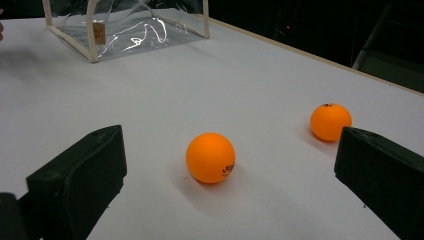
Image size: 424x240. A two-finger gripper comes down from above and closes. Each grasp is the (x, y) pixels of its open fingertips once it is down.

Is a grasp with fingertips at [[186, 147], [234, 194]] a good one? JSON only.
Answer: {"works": true}

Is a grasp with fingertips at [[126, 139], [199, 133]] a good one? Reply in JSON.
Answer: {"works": false, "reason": "misses"}

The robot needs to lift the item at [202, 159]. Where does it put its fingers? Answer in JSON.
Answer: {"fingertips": [[172, 163], [245, 174]]}

